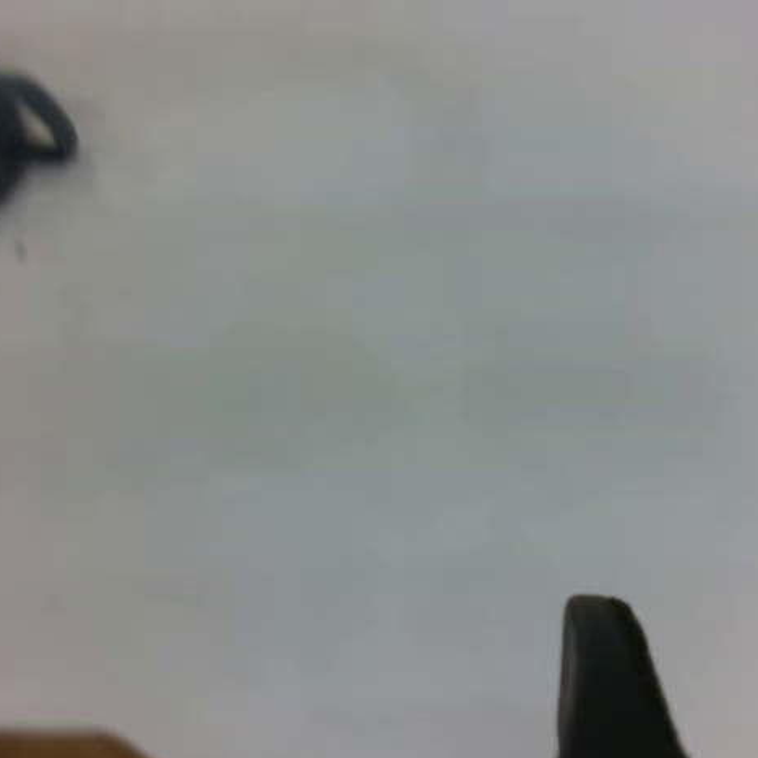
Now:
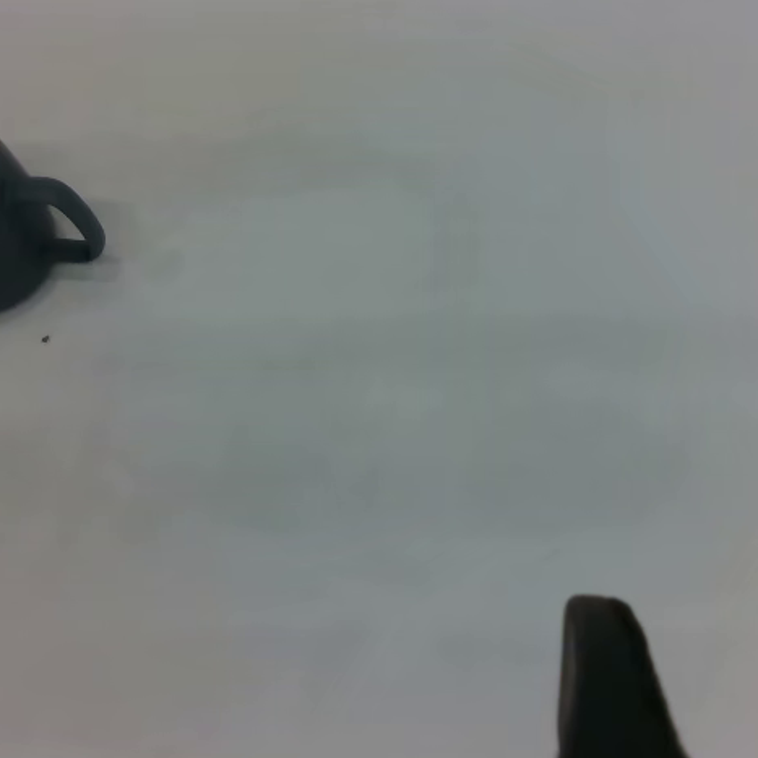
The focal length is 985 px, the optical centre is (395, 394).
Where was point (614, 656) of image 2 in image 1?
on the gripper
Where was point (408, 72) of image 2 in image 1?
out of view
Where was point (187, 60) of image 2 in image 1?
out of view
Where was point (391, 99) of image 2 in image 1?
out of view
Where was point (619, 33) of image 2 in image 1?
out of view
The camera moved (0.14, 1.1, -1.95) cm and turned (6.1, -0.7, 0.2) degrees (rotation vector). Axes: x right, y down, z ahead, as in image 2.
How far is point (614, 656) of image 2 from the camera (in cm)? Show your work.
Same point in image 1: it moves with the camera, so can't triangulate
Depth ≈ 10.7 cm
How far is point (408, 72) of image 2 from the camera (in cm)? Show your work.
Same point in image 1: out of view, so can't triangulate
Depth ≈ 65.6 cm
